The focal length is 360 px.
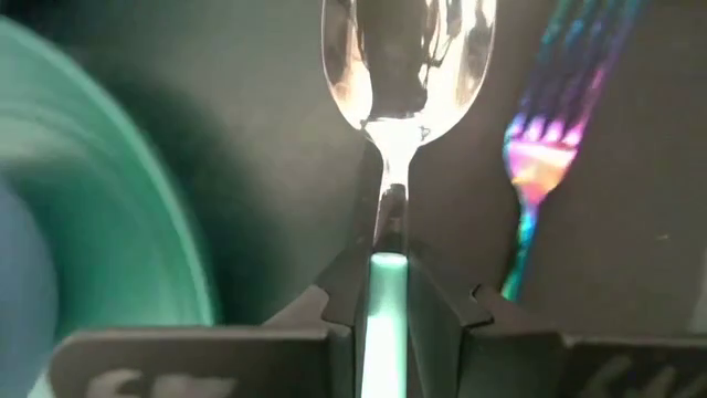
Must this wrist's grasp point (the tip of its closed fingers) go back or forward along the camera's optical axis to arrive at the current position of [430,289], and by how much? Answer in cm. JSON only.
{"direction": "back", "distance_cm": 3.2}

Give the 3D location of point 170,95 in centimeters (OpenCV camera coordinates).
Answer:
(-7.5, -4.2, 14.7)

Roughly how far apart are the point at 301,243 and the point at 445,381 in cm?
8.3

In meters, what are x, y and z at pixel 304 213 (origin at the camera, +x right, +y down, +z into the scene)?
(-0.019, 0.006, 0.140)

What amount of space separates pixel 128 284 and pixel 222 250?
0.044m

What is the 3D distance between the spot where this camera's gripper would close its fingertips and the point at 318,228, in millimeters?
39

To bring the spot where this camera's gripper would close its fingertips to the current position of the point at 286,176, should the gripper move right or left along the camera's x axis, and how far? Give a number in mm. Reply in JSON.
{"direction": "left", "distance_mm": 37}

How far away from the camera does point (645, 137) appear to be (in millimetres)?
111

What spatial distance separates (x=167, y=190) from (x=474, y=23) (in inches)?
4.02

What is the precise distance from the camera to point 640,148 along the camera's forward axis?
0.367 feet

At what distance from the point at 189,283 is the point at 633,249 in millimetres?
154

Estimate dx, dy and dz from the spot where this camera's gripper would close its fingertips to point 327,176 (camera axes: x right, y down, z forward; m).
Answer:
(-0.021, -0.027, 0.029)

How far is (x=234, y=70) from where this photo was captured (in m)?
0.143

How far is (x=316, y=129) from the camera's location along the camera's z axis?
13.8cm

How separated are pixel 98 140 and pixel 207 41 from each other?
0.057m

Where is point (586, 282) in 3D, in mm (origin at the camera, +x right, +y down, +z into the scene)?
(76, 27, 117)

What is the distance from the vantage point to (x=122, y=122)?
0.374 feet

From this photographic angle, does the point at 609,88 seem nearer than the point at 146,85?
Yes

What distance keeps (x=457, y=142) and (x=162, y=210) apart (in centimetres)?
11.0

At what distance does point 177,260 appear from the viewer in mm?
138

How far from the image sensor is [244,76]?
142 millimetres

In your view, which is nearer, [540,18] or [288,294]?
[540,18]

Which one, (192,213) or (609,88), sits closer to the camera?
(609,88)

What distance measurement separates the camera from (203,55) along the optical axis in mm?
144

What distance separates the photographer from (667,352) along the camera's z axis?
0.034 meters
